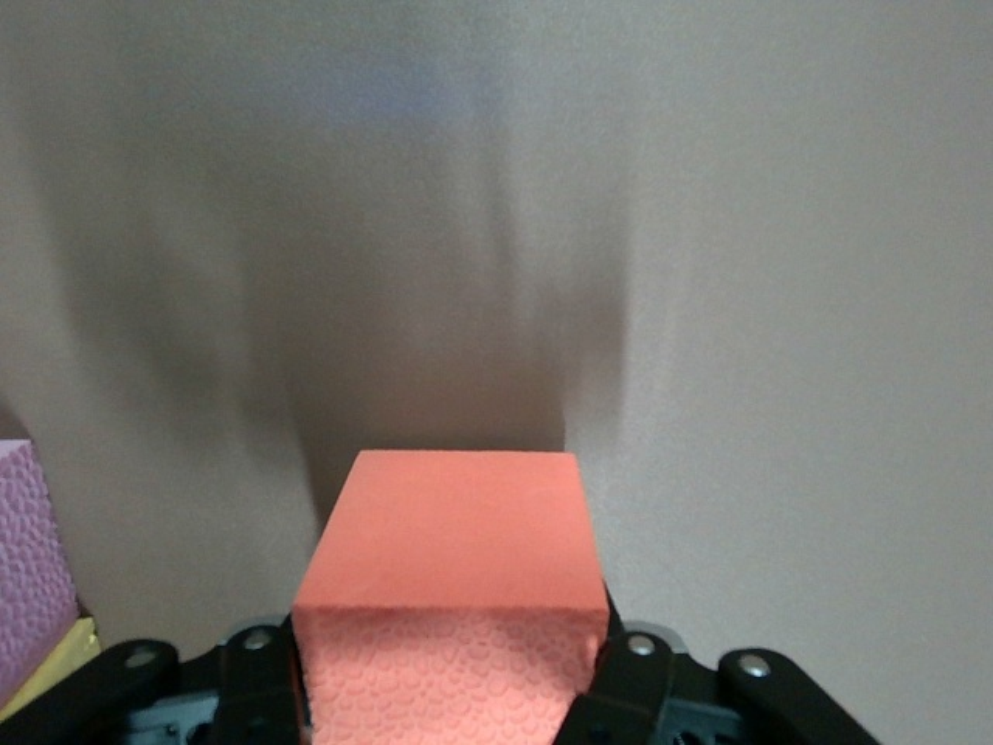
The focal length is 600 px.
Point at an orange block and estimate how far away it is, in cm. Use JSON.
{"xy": [450, 609], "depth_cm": 11.2}
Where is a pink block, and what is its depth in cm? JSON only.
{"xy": [39, 613], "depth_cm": 16.2}
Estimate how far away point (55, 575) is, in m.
0.169
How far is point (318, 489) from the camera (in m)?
0.172
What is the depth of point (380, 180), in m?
0.148
